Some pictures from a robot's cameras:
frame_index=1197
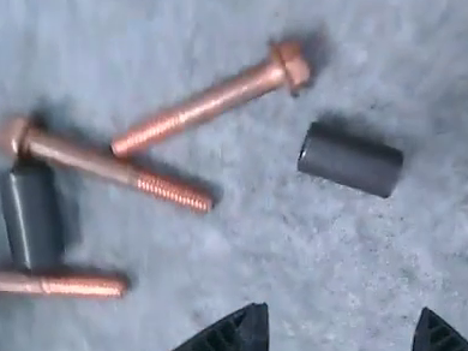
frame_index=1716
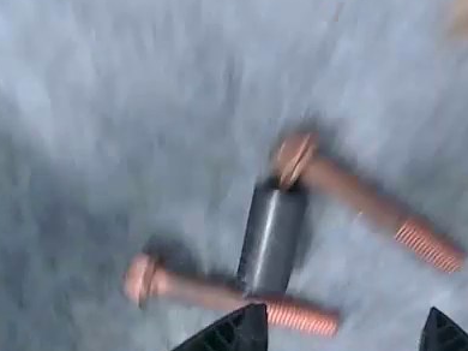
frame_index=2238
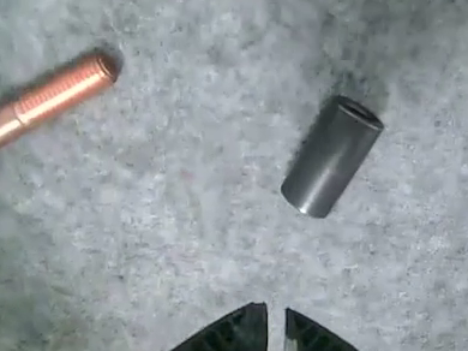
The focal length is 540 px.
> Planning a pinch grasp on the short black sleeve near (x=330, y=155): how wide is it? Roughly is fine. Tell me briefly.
In reality, the short black sleeve near (x=330, y=155) is 2 cm wide.
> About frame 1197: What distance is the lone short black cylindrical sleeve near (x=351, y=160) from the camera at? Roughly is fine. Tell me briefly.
The lone short black cylindrical sleeve near (x=351, y=160) sits 18 cm from the camera.
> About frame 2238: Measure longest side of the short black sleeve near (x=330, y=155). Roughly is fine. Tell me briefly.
The physical length of the short black sleeve near (x=330, y=155) comes to roughly 4 cm.
